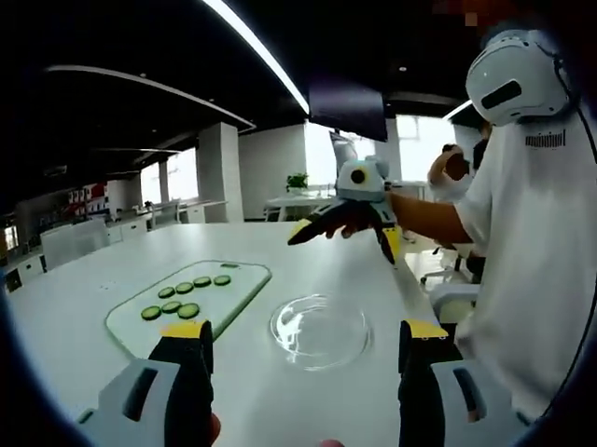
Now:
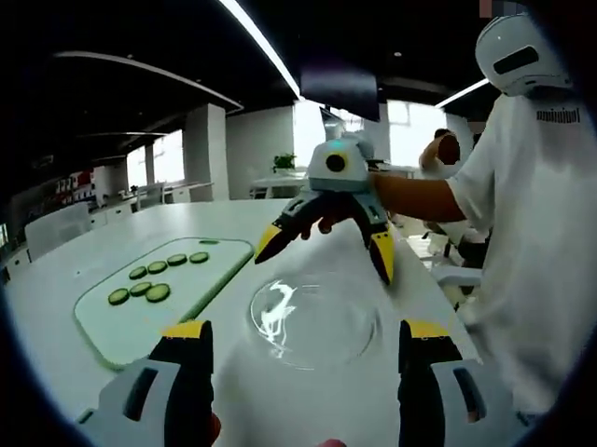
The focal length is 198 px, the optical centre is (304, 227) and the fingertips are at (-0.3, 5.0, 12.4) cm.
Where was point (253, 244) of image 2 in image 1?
[270, 268]
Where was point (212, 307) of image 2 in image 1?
[237, 323]
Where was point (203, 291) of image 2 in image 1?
[229, 309]
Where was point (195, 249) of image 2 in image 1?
[218, 272]
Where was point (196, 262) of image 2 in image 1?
[220, 284]
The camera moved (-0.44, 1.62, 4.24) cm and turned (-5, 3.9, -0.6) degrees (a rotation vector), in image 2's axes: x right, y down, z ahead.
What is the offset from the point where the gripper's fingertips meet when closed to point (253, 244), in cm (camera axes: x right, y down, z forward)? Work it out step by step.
Same point in image 1: (270, 268)
Lens distortion: small
Corrected for the turn = (270, 268) rotated by (5, -3.9, 0.6) degrees = (256, 250)
Parallax in y = 250 - 244 = 6 px, too small to triangulate
Depth by eye ≈ 32.8 cm
Right of the camera ≈ -8.7 cm
Down from the camera ≈ 3.0 cm
From the fingertips = (right, down, depth) - fingertips = (-8.7, 3.0, 32.8) - (-0.3, 5.0, 12.4) = (-8.4, -2.0, 20.4) cm
Is that point where the fingertips would close? no
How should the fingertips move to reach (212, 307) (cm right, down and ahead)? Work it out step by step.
Same point in image 1: (237, 323)
Lens distortion: too large to triangulate
Depth by eye ≈ 16.8 cm
Right of the camera ≈ -9.1 cm
Down from the camera ≈ 8.0 cm
From the fingertips = (right, down, depth) - fingertips = (-9.1, 8.0, 16.8) - (-0.3, 5.0, 12.4) = (-8.8, 3.0, 4.4) cm
Is that point where the fingertips would close? no
